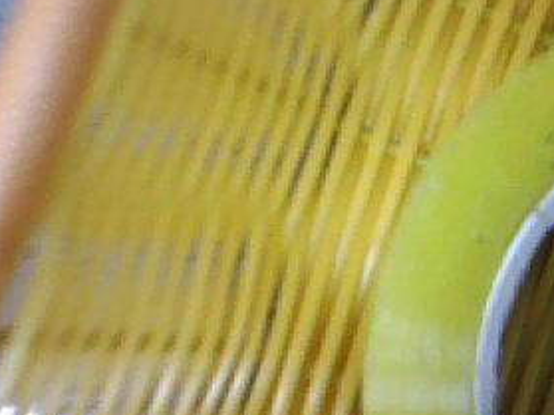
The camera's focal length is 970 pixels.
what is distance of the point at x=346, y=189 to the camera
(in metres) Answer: ~0.181 metres
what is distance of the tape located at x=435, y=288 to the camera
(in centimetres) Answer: ~12.6 centimetres
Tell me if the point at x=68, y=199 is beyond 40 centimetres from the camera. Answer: No
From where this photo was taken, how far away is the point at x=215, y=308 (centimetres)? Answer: ~17.4 centimetres
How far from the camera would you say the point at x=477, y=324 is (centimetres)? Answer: ~12.4 centimetres
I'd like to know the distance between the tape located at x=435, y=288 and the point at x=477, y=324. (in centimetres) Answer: ~0.7 centimetres
